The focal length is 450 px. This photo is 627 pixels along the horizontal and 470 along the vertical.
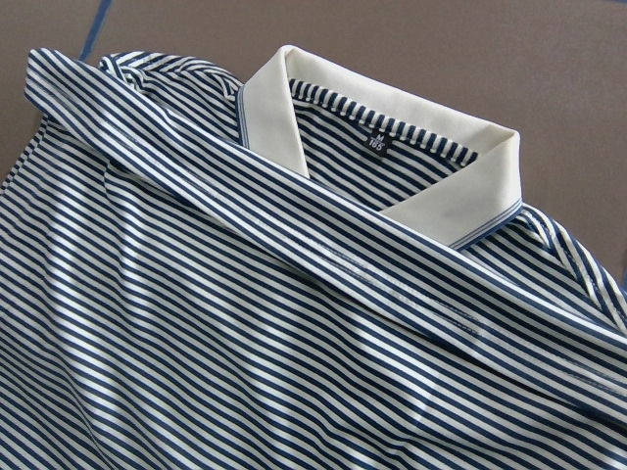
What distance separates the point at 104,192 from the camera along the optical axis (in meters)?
0.30

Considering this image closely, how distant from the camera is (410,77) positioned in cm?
28.9

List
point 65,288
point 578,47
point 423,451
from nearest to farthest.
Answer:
point 423,451 < point 578,47 < point 65,288

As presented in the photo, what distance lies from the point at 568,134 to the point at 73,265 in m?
0.32

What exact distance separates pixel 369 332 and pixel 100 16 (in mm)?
311

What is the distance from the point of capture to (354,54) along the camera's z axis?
0.30m

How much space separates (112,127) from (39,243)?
0.307ft

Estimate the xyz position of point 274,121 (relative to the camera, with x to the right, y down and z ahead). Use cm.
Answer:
(-2.5, -7.1, 28.9)

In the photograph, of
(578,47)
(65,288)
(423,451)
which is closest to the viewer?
(423,451)

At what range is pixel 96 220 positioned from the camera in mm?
302

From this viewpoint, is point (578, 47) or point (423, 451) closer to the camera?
point (423, 451)

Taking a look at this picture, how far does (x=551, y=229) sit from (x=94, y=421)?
0.29m

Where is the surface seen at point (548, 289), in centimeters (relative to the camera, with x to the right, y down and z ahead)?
(12.9, 3.1, 25.0)

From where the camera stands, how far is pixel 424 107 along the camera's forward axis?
0.904 feet

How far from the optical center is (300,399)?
0.26 m

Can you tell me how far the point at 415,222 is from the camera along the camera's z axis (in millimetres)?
265

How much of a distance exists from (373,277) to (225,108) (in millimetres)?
149

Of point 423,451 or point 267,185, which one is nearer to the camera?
point 423,451

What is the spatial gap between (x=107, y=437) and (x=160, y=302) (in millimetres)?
86

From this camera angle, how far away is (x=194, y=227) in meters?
0.29

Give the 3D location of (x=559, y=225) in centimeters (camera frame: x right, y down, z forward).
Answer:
(13.7, -0.4, 25.4)

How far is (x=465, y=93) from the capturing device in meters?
0.28

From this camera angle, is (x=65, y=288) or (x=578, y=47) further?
(x=65, y=288)
